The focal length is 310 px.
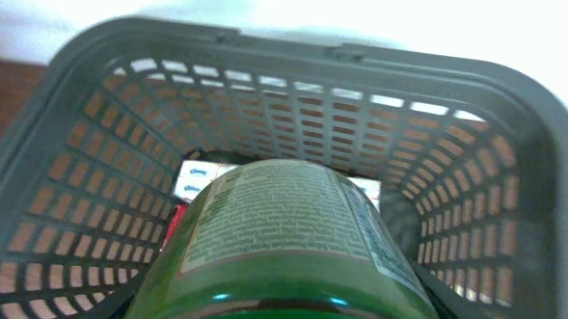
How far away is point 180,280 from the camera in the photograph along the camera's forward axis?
61 millimetres

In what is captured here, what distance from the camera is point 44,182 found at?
283 mm

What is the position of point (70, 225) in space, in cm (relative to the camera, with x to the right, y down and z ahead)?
(-21.5, 6.6, 31.5)

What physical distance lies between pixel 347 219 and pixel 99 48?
32.1cm

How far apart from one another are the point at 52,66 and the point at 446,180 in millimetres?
404

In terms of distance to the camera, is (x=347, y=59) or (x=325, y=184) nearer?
(x=325, y=184)

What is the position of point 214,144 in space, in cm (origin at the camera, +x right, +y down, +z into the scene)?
(-10.1, -2.3, 46.1)

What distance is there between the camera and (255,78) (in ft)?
0.998

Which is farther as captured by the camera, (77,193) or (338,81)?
(77,193)

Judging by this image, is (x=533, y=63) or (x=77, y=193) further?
(x=533, y=63)

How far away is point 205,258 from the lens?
6.4 centimetres

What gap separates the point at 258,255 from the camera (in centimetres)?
6.1

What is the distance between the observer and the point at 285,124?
364 mm

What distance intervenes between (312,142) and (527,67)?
28.2cm

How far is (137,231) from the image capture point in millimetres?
408

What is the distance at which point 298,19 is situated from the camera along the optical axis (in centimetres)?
40.5

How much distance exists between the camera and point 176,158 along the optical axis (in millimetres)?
454

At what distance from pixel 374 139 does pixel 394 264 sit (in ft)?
0.934

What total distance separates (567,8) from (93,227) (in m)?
0.541

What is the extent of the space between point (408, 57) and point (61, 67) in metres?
0.307

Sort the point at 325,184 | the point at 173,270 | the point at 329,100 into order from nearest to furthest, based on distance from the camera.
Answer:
the point at 173,270 → the point at 325,184 → the point at 329,100

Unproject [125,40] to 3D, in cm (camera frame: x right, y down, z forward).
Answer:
(-15.3, -11.5, 30.4)

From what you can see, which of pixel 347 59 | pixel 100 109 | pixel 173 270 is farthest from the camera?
pixel 100 109
